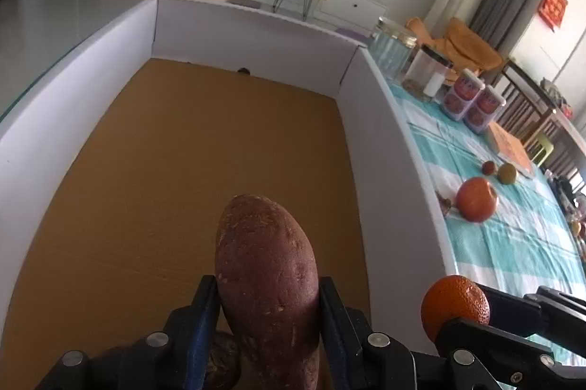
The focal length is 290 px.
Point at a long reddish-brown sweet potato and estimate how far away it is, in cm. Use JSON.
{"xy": [267, 278], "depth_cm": 9.6}
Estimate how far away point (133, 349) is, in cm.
7.0
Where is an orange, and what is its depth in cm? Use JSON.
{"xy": [454, 295], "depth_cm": 10.4}
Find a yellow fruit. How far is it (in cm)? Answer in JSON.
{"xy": [507, 171], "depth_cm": 44.7}
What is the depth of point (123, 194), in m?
0.230
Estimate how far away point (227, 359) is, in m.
0.165
